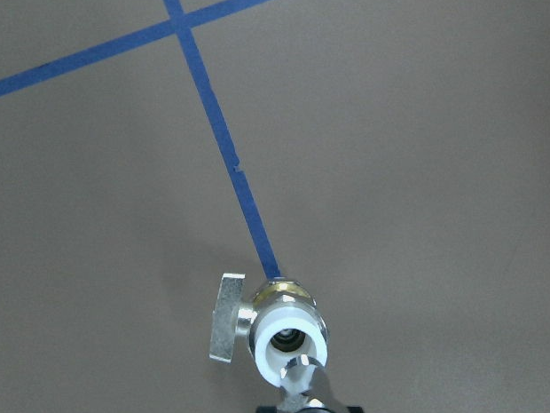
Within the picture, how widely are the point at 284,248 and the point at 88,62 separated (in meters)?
0.18

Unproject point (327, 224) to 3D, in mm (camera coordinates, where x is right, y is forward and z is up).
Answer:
(36, 279, -12)

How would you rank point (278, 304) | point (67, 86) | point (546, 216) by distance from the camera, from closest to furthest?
1. point (278, 304)
2. point (67, 86)
3. point (546, 216)

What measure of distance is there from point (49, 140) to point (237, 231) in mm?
136

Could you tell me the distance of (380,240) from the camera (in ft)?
0.92

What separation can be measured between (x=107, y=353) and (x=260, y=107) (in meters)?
0.19

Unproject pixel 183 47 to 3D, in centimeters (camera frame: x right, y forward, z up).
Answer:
(-6.1, 27.0, 10.5)

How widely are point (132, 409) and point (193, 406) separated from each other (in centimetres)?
4.1

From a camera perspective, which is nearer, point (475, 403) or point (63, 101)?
point (63, 101)

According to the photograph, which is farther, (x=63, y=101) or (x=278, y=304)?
(x=63, y=101)

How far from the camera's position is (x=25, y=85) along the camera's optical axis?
0.869 ft

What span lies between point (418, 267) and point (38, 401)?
0.889ft

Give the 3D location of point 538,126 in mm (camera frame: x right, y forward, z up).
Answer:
(184, 285, 56)

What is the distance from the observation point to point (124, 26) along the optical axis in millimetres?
267

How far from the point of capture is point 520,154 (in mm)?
285

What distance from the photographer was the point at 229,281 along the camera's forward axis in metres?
0.23

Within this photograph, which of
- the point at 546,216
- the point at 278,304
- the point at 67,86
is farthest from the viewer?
the point at 546,216

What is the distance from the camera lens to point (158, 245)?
272mm

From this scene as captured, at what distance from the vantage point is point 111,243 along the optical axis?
0.27 metres

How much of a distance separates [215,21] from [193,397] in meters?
0.25

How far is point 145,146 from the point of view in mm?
270

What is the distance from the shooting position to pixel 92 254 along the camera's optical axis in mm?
270

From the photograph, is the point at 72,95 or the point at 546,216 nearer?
the point at 72,95
